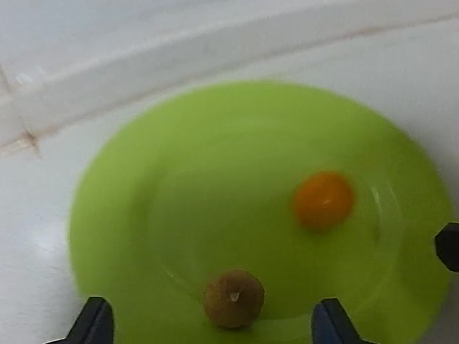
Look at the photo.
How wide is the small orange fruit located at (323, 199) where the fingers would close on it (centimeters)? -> ~3.6 centimeters.
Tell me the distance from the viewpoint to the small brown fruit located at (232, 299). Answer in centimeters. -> ~17.7 centimeters.
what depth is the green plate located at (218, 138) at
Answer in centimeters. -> ~25.9 centimeters.
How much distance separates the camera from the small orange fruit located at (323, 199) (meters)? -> ~0.209 meters.
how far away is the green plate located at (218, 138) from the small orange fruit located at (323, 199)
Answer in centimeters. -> ~8.5 centimeters.
